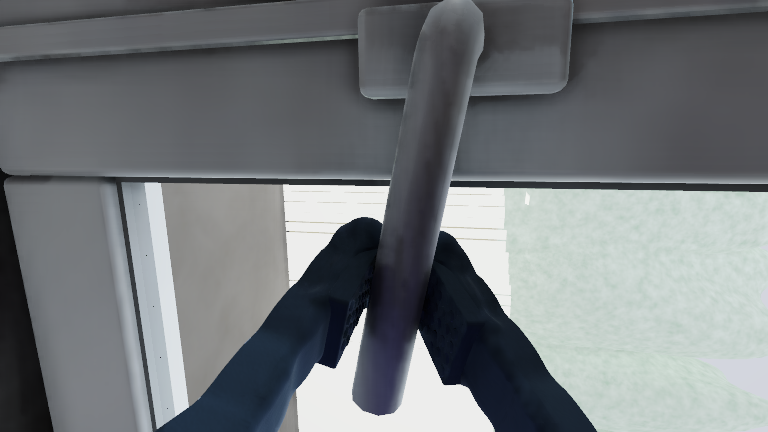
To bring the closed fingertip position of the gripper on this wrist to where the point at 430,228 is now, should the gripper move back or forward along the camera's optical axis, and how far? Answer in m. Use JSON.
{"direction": "back", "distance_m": 0.028}

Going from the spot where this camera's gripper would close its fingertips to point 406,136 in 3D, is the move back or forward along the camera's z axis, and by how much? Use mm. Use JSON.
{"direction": "back", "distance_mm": 32}

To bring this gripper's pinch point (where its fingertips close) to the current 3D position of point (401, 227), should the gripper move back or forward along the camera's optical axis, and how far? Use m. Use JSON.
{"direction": "back", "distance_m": 0.029}

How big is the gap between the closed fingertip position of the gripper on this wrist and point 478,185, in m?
0.050

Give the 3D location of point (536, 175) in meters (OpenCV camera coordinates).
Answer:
(0.056, -0.015, 0.148)

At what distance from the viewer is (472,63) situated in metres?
0.099

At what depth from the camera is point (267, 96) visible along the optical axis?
164 millimetres

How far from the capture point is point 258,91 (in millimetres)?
164

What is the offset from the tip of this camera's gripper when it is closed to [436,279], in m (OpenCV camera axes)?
(0.011, 0.003, -0.023)

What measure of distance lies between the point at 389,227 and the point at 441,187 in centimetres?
1.7

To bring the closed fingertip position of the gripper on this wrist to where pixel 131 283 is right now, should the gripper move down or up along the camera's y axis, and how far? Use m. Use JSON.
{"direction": "down", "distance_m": 0.019}

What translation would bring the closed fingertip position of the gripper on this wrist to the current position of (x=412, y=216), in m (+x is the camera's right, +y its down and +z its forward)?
(0.004, -0.015, -0.030)

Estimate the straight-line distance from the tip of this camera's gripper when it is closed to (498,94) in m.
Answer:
0.067

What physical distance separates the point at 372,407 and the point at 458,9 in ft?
0.360

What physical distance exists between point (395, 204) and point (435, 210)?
0.035 ft

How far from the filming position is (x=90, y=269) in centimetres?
20.2

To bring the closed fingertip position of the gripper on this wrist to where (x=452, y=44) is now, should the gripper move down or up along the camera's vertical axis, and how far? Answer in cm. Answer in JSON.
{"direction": "up", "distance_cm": 5.5}

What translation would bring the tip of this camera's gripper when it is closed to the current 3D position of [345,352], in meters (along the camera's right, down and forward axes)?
(-0.331, 1.145, 3.311)

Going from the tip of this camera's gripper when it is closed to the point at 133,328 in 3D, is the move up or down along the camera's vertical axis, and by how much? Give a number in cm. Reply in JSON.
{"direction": "down", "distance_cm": 4.3}

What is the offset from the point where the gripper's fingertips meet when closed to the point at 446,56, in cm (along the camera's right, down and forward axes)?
(1.1, -5.2, -4.0)
